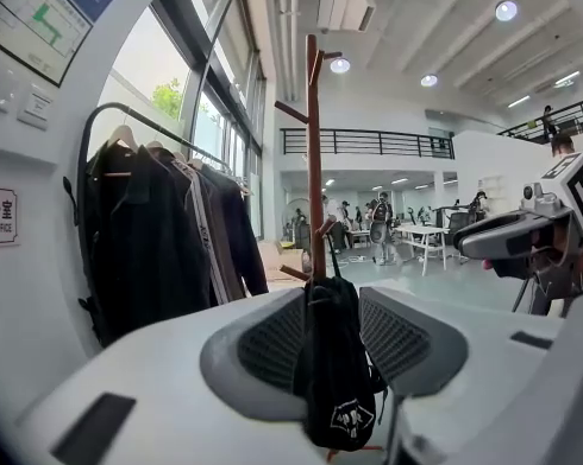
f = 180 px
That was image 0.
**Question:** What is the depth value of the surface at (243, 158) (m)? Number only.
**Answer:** 2.77

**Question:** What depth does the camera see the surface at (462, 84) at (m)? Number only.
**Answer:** 2.99

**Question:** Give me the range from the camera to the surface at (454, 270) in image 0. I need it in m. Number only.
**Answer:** 2.32

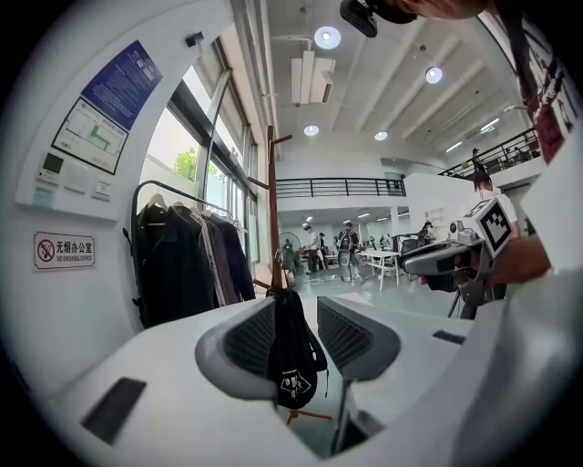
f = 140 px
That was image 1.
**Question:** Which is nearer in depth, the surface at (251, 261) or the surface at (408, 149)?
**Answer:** surface at (251, 261)

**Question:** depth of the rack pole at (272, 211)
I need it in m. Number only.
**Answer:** 0.50

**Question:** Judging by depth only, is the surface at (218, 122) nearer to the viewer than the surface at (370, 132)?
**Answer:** yes

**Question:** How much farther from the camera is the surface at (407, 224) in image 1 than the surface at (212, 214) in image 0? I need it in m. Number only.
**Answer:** 4.28

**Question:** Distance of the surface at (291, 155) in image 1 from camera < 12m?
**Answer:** yes

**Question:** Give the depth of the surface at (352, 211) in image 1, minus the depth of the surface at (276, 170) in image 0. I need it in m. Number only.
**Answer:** 1.18

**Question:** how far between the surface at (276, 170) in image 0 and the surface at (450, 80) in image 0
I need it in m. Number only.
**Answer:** 6.50

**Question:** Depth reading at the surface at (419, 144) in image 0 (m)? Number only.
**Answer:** 4.29

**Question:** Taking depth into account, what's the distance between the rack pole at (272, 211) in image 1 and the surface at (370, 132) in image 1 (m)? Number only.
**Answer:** 6.76

